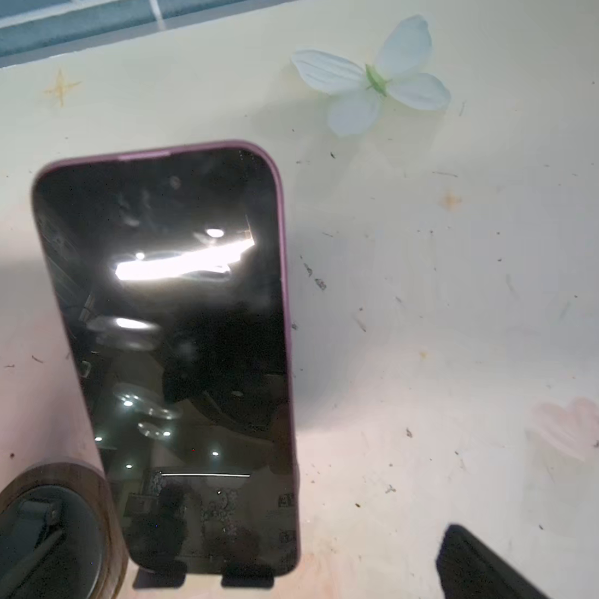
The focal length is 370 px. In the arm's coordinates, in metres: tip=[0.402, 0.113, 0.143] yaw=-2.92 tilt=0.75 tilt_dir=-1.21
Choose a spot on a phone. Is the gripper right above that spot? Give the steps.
Phone: pixel (162, 227)
Spot straight below the gripper: (264, 519)
Error right in the picture ≈ -0.021 m
Error up in the picture ≈ 0.076 m
Picture right, in the arm's axes = (cos(yaw), sin(yaw)) = (cos(-2.92), sin(-2.92)) = (-0.976, -0.220)
Picture up, in the arm's axes = (-sin(yaw), cos(yaw)) = (0.220, -0.976)
Move = error right × picture right + error up × picture up = -0.021 × (-0.976, -0.220) + 0.076 × (0.220, -0.976) = (0.037, -0.070) m
Goal = tip + move = (0.402, 0.113) + (0.037, -0.070) = (0.439, 0.043) m
Distance to move = √(0.037² + (-0.070)²) = 0.079 m
Lined up (within 0.02 m)? 0.079 ≥ 0.02, so no
